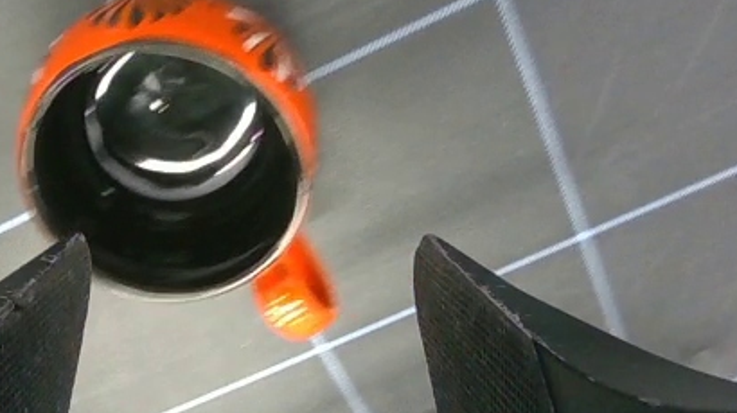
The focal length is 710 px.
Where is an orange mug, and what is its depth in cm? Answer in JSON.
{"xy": [166, 135], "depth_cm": 22.7}
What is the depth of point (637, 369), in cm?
8.3
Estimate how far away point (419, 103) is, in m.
0.237
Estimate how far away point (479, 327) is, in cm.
11.0
